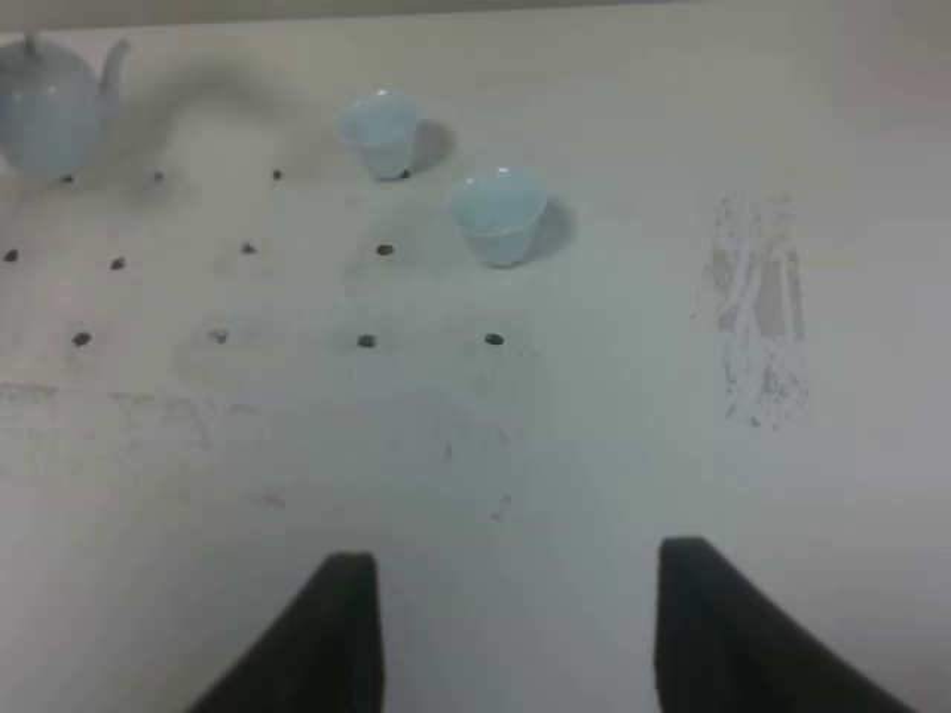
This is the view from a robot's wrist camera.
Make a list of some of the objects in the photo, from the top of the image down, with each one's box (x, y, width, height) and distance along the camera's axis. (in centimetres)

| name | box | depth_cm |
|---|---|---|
| white teapot | [0, 34, 129, 146] | 57.6 |
| white cup | [337, 89, 84, 91] | 58.3 |
| white cup | [449, 166, 98, 101] | 52.7 |

